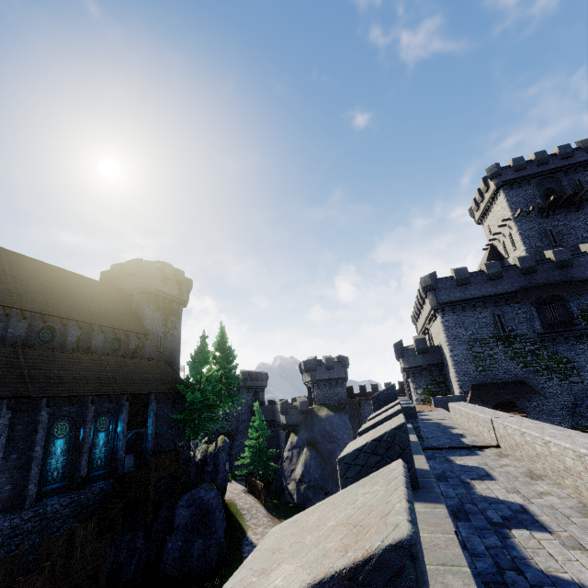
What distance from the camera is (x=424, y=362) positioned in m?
34.9

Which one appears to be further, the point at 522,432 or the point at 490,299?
the point at 490,299

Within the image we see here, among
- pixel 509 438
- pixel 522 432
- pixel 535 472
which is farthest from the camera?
pixel 509 438

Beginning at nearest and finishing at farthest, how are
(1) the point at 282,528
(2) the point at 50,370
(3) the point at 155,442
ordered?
(1) the point at 282,528
(2) the point at 50,370
(3) the point at 155,442

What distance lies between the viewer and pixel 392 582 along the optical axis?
1.18m

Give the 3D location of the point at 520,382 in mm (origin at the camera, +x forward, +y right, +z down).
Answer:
(27766, 21388, 8373)

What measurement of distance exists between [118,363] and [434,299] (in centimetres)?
3144

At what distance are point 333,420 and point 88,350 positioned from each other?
30052mm

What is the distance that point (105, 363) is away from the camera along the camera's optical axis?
24.0 meters

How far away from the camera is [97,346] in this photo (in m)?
25.6

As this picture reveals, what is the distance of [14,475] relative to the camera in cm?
1639

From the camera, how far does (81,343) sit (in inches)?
961

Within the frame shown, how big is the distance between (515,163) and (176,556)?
5470cm

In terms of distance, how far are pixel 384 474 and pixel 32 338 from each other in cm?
2718

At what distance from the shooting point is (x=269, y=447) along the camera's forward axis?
53312 mm

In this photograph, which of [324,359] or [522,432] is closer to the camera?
[522,432]

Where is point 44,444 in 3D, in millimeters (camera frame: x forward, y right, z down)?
(18031, -15298, 9213)

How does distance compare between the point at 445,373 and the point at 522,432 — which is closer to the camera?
the point at 522,432

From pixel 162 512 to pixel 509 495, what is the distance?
82.8 ft

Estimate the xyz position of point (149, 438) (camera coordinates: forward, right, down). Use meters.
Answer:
(25.14, -12.37, 12.37)

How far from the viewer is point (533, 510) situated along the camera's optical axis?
5.85 meters

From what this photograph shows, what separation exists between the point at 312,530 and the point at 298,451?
138 feet

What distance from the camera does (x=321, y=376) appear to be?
147 feet
